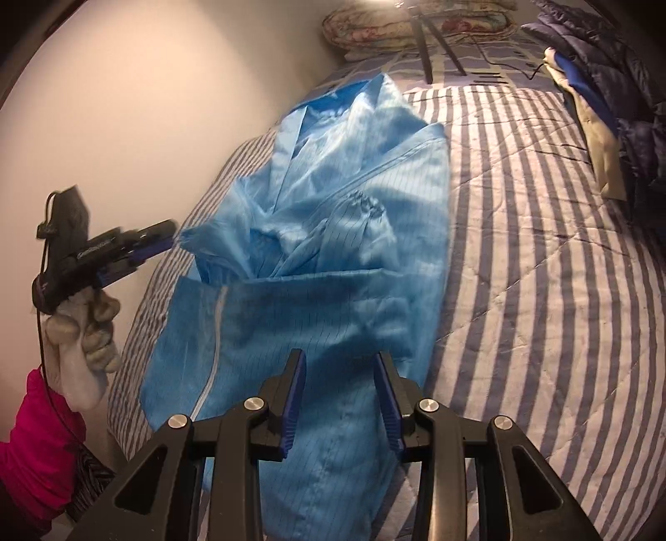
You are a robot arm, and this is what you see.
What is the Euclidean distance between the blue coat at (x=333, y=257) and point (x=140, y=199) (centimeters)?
It comes to 52.0 cm.

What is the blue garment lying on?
A bed with a striped quilted cover

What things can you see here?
Blue garment, striped bedding, black grippers, gloved hand, pink sleeve, dark puffy jacket, folded patterned bedding

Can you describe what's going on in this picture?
A shiny light blue garment is laid out, partly folded, on a bed with a striped cover. Black gripper jaws reach in from the bottom, and on the left a gloved hand in a bright pink sleeve holds another black gripper device. Dark puffy clothing and folded bedding sit farther back.

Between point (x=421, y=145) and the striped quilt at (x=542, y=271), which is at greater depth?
Point (x=421, y=145) sits farther back.

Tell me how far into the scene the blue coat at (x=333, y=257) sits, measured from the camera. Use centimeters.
Its depth is about 18.8 cm.

